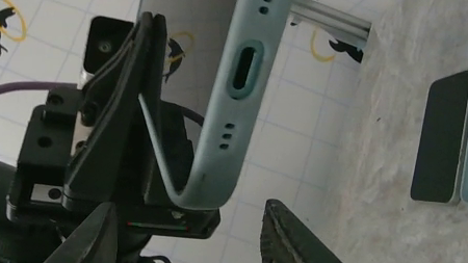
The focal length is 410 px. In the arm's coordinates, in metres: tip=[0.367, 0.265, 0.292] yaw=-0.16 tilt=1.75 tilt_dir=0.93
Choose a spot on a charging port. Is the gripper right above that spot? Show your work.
Charging port: at (245, 73)
Where the gripper would land: right of the picture
Offset right in the picture ≈ 0.035 m (as if seen from straight overhead; perspective puts the point's pixel left of the landing spot)
Offset up in the picture ≈ -0.018 m
Picture right, in the arm's axes = (cos(yaw), sin(yaw)) = (cos(-0.16), sin(-0.16)) = (0.987, -0.159)
Picture up, in the arm's axes = (-sin(yaw), cos(yaw)) = (0.159, 0.987)
Move = offset right × picture right + offset up × picture up = 0.035 × (0.987, -0.159) + (-0.018) × (0.159, 0.987) = (0.032, -0.023) m
Goal = tip + move = (0.367, 0.265) + (0.032, -0.023) = (0.399, 0.242) m
Distance to move = √(0.032² + (-0.023)²) = 0.039 m
Lined up (within 0.02 m)? 0.039 ≥ 0.02, so no
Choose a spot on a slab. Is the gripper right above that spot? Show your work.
Slab: at (443, 151)
Where the gripper would land: right of the picture
Offset right in the picture ≈ 0.071 m (as if seen from straight overhead; perspective puts the point's pixel left of the landing spot)
Offset up in the picture ≈ 0.342 m
Picture right, in the arm's axes = (cos(yaw), sin(yaw)) = (cos(-0.16), sin(-0.16)) = (0.987, -0.159)
Picture up, in the arm's axes = (-sin(yaw), cos(yaw)) = (0.159, 0.987)
Move = offset right × picture right + offset up × picture up = 0.071 × (0.987, -0.159) + 0.342 × (0.159, 0.987) = (0.124, 0.326) m
Goal = tip + move = (0.367, 0.265) + (0.124, 0.326) = (0.491, 0.591) m
Distance to move = √(0.124² + 0.326²) = 0.349 m
Lined up (within 0.02 m)? 0.349 ≥ 0.02, so no
